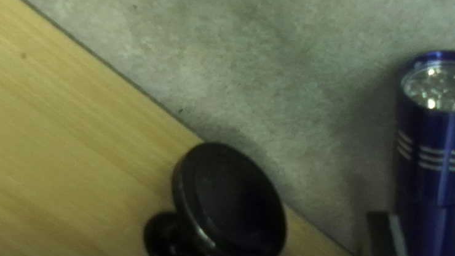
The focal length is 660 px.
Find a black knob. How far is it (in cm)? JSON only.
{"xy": [226, 223], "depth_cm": 13.8}
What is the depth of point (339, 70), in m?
0.168
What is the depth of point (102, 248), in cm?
14.2
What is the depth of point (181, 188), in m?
0.134
